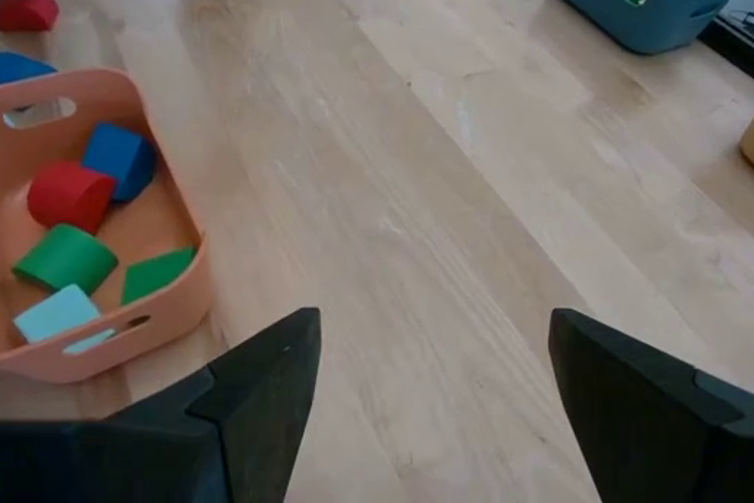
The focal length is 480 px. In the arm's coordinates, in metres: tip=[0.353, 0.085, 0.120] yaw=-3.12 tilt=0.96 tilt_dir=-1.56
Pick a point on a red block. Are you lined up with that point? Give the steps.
Red block: at (72, 190)
Where the gripper would land if lowered vertically: (410, 444)
Gap right in the picture: about -0.176 m
Gap up in the picture: about 0.111 m
Picture right, in the arm's axes = (cos(yaw), sin(yaw)) = (cos(-3.12), sin(-3.12)) = (-1.000, -0.022)
Picture up, in the arm's axes = (-sin(yaw), cos(yaw)) = (0.022, -1.000)
Move = gap right * picture right + gap up * picture up = -0.176 * (-1.000, -0.022) + 0.111 * (0.022, -1.000) = (0.178, -0.107) m
Goal = tip + move = (0.353, 0.085) + (0.178, -0.107) = (0.531, -0.022) m
Length of the move = sqrt(0.178^2 + (-0.107)^2) = 0.208 m
Lined up (within 0.02 m)? 0.208 >= 0.02, so no
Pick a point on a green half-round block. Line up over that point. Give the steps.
Green half-round block: at (69, 260)
Where the gripper would land if lowered vertically: (410, 444)
Gap right in the picture: about -0.168 m
Gap up in the picture: about 0.076 m
Picture right, in the arm's axes = (cos(yaw), sin(yaw)) = (cos(-3.12), sin(-3.12)) = (-1.000, -0.022)
Picture up, in the arm's axes = (-sin(yaw), cos(yaw)) = (0.022, -1.000)
Move = gap right * picture right + gap up * picture up = -0.168 * (-1.000, -0.022) + 0.076 * (0.022, -1.000) = (0.170, -0.072) m
Goal = tip + move = (0.353, 0.085) + (0.170, -0.072) = (0.523, 0.013) m
Length of the move = sqrt(0.170^2 + (-0.072)^2) = 0.185 m
Lined up before the move (within 0.02 m)? 0.185 >= 0.02, so no
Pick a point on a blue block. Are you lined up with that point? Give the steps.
Blue block: at (120, 155)
Where the gripper would land if lowered vertically: (410, 444)
Gap right in the picture: about -0.163 m
Gap up in the picture: about 0.142 m
Picture right, in the arm's axes = (cos(yaw), sin(yaw)) = (cos(-3.12), sin(-3.12)) = (-1.000, -0.022)
Picture up, in the arm's axes = (-sin(yaw), cos(yaw)) = (0.022, -1.000)
Move = gap right * picture right + gap up * picture up = -0.163 * (-1.000, -0.022) + 0.142 * (0.022, -1.000) = (0.166, -0.138) m
Goal = tip + move = (0.353, 0.085) + (0.166, -0.138) = (0.519, -0.053) m
Length of the move = sqrt(0.166^2 + (-0.138)^2) = 0.216 m
Lined up (within 0.02 m)? 0.216 >= 0.02, so no
